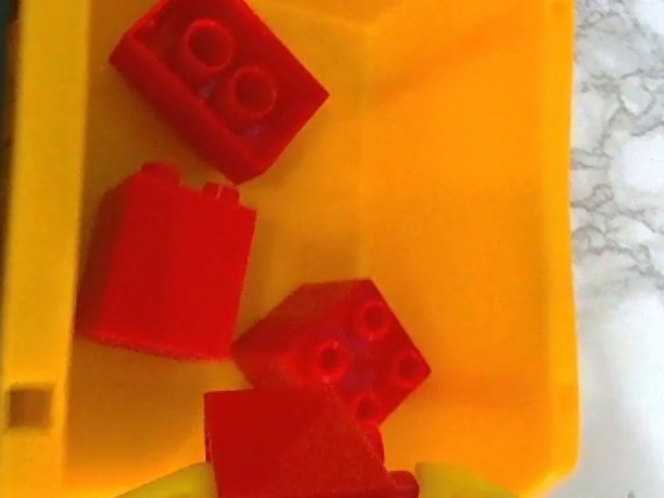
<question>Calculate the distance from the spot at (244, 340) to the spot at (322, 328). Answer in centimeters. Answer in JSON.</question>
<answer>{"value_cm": 3.2}</answer>
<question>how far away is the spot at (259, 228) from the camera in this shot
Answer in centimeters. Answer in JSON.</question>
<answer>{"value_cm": 20.9}</answer>
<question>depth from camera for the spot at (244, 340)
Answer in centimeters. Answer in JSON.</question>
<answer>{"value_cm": 19.5}</answer>
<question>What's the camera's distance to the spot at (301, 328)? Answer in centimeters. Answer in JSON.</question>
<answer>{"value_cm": 17.6}</answer>
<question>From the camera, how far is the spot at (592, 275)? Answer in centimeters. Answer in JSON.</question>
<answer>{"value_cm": 27.8}</answer>
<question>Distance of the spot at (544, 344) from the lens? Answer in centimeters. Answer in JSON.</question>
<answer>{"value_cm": 16.1}</answer>
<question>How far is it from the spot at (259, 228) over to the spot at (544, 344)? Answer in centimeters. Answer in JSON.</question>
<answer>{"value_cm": 8.8}</answer>
